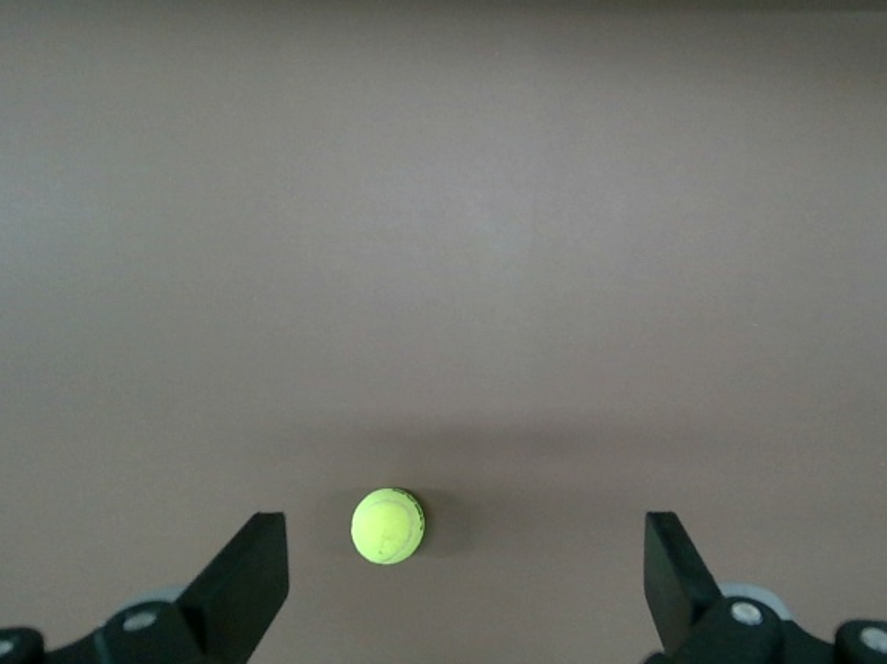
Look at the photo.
**Hey, is the yellow-green tennis ball within 30 cm of your fingertips right now?
Options: No | Yes**
No

